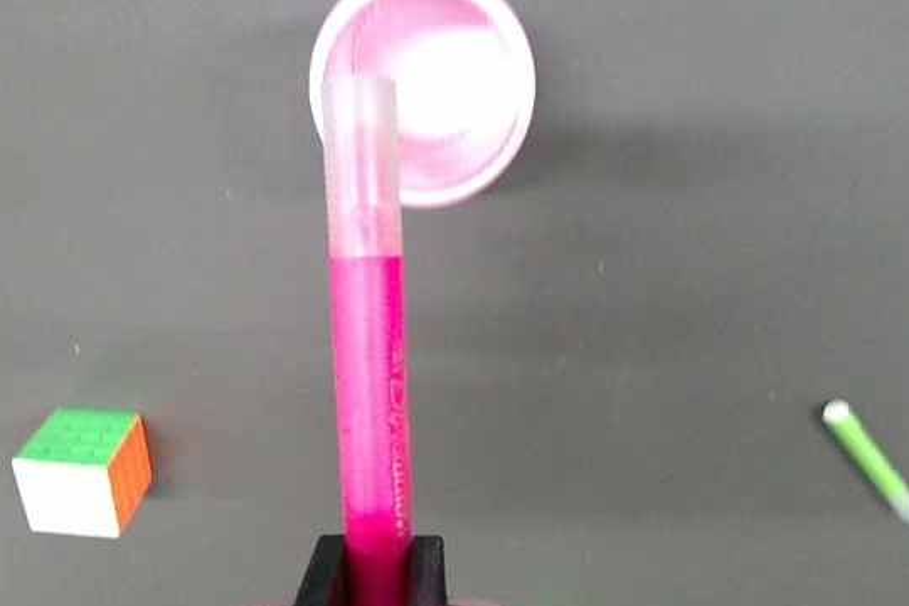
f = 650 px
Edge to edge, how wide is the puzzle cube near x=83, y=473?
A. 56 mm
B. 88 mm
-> B
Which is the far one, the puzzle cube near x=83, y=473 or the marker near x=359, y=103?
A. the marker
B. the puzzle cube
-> B
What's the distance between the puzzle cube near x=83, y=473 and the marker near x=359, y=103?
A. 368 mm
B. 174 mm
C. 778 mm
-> A
